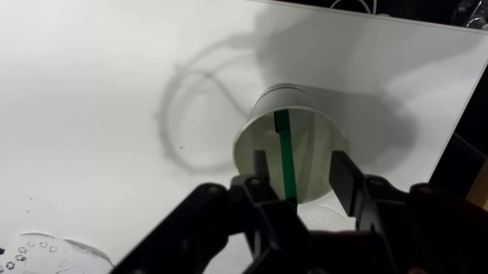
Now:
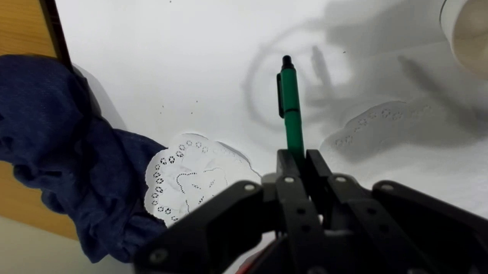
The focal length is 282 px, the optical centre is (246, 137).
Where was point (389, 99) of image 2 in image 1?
hidden
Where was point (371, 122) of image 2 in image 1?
hidden
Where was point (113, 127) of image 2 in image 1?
out of view
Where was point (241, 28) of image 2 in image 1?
[64, 124]
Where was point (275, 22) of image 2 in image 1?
[100, 117]
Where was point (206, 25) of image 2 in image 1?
[21, 120]
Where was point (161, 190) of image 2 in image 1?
out of view
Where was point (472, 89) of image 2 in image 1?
hidden
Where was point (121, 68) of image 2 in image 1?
out of view
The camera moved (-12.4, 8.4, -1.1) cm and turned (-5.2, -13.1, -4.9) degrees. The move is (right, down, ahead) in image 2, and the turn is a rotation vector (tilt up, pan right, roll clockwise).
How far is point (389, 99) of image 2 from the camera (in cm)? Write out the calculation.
Same point in image 1: hidden, so can't triangulate
Depth ≈ 37.2 cm
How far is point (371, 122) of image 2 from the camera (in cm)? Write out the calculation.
Same point in image 1: hidden, so can't triangulate
Depth ≈ 39.5 cm
